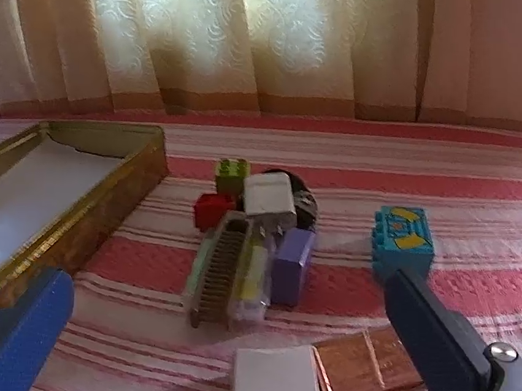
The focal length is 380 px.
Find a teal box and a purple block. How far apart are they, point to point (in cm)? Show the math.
Teal box: at (399, 235), depth ≈ 25.0 cm
Purple block: at (290, 263), depth ≈ 22.3 cm
Gap across the image ≈ 8.6 cm
Depth gap = 25.0 - 22.3 = 2.7 cm
Distance = √(gap across the image² + depth gap²) = √(8.6² + 2.7²) = 9.0 cm
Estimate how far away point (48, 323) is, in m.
0.087
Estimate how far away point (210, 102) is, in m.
0.609
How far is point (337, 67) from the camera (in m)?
0.538
